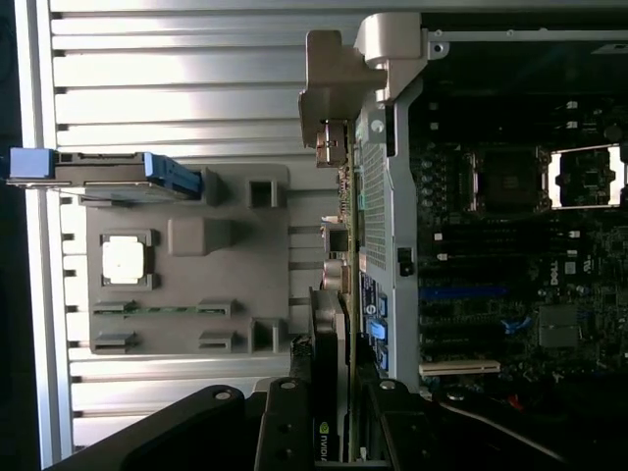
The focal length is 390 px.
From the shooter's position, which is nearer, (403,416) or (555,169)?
(403,416)

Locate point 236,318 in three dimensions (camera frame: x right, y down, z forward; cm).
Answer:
(-8.3, 8.6, 42.3)

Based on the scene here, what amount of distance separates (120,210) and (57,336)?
15.9cm

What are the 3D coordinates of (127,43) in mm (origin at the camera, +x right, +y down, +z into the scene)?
(-204, -215, 419)

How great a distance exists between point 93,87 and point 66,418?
0.370 m

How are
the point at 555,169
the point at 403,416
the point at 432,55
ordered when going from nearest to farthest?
the point at 403,416 < the point at 432,55 < the point at 555,169

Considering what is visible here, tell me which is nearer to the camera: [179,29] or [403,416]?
[403,416]

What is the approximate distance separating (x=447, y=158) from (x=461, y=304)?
158 millimetres

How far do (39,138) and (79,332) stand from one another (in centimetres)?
21.8

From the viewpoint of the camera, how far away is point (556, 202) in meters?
0.405

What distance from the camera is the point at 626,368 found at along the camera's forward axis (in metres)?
0.425

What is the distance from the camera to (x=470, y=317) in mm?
419

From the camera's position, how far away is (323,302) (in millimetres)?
147

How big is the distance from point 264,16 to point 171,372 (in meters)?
0.407

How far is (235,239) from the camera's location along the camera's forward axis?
423 mm

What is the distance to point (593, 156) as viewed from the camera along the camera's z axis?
41.7 centimetres

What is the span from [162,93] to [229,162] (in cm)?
10.5

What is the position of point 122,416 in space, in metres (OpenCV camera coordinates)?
(-0.214, 0.198, 0.428)

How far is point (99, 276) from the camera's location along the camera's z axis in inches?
16.32

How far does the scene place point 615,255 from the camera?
42.2 cm

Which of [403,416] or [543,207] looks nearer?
[403,416]

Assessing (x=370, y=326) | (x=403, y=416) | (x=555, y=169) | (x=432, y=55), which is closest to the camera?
(x=403, y=416)

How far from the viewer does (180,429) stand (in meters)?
0.084
